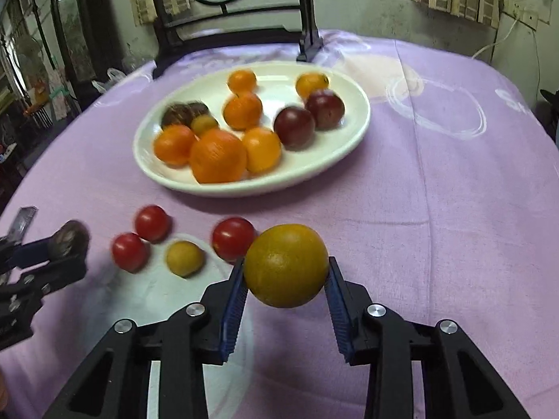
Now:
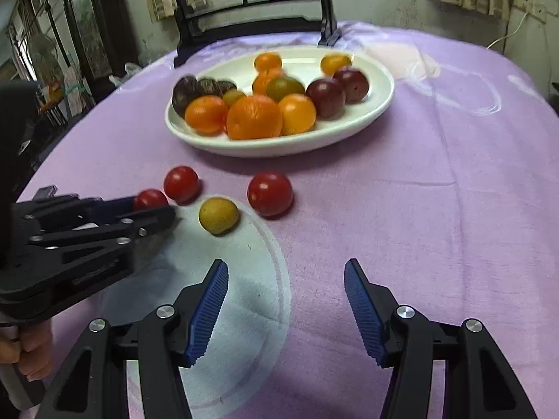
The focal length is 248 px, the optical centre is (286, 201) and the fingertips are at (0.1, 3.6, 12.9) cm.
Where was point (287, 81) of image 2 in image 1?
[257, 107]
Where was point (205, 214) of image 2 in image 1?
[171, 258]
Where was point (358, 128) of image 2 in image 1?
[328, 165]
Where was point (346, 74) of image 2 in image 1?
[320, 99]
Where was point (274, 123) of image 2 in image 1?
[236, 163]
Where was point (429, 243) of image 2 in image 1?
[395, 290]
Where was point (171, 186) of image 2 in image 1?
[141, 226]
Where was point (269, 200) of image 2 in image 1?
[231, 248]
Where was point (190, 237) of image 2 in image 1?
[159, 276]
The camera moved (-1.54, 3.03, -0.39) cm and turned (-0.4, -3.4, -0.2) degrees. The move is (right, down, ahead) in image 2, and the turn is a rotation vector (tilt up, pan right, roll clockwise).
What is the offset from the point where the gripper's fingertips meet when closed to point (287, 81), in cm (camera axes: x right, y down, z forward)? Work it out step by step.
In image 1: (257, 107)
Lens distortion: too large to triangulate
Depth ~ 22.0 cm
Right of the camera ~ 0.1 cm
Down from the camera ~ -11.6 cm
Offset = (right, down, depth) - fingertips = (0.1, -11.6, 22.0) - (0.1, 3.6, 12.9) = (0.0, -15.2, 9.1) cm
Between the fingers? no
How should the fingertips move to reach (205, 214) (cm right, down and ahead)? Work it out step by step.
In image 1: (171, 258)
Lens distortion: too large to triangulate
Depth ~ 16.5 cm
Right of the camera ~ -5.6 cm
Down from the camera ~ 0.9 cm
Offset = (right, down, depth) - fingertips = (-5.6, 0.9, 16.5) - (0.1, 3.6, 12.9) = (-5.7, -2.7, 3.6) cm
Between the fingers? no
